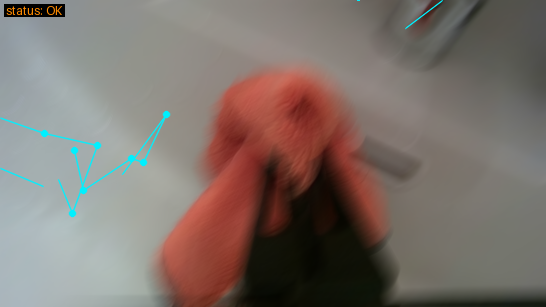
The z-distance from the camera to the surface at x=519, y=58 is twenty-two centimetres.
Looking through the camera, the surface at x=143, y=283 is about sixteen centimetres away.
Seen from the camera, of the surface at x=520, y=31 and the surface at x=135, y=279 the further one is the surface at x=520, y=31.
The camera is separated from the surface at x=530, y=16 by twenty centimetres.
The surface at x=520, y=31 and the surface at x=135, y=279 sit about thirty-two centimetres from each other.
